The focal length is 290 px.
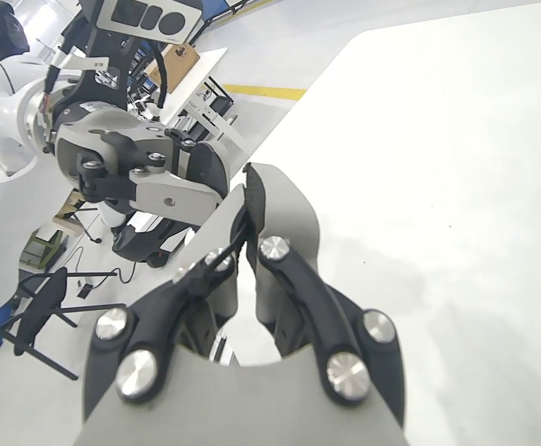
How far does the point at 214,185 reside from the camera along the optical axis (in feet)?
0.53

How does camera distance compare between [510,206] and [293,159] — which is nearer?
[510,206]

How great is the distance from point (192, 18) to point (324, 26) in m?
2.35

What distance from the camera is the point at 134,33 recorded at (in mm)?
151

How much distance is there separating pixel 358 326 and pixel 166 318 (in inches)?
1.98

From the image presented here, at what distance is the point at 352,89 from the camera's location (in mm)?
475

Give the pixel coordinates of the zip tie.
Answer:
(233, 245)

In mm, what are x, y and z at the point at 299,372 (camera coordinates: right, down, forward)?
(6, 33, 67)

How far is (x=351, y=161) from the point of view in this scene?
15.76 inches

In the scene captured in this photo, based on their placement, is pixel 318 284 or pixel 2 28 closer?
pixel 318 284

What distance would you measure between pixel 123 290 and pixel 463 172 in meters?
2.34

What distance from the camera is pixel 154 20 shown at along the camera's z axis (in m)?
0.15

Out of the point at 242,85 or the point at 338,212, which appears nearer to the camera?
the point at 338,212

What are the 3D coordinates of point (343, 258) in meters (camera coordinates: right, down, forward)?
(0.087, 0.038, 0.341)

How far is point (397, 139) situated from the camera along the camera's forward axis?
1.215ft

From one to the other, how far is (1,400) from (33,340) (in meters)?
1.57

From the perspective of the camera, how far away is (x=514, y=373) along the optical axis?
0.731 feet

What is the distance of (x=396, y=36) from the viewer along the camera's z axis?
0.47 meters
